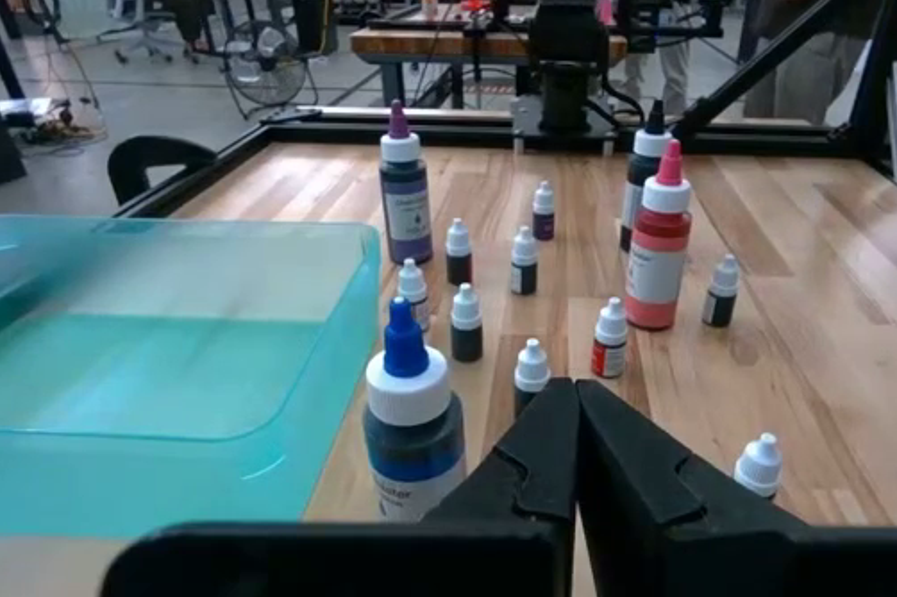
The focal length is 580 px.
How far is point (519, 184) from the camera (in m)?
0.613
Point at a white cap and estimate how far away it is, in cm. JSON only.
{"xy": [758, 465], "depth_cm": 23.5}
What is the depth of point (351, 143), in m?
0.730
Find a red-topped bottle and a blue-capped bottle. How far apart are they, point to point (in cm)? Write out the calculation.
Red-topped bottle: at (662, 229), depth ≈ 34.6 cm
Blue-capped bottle: at (411, 419), depth ≈ 18.4 cm
Gap across the image ≈ 14.3 cm
Depth gap = 34.6 - 18.4 = 16.2 cm
Total distance = √(gap across the image² + depth gap²) = √(14.3² + 16.2²) = 21.6 cm
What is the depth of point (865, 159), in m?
0.701
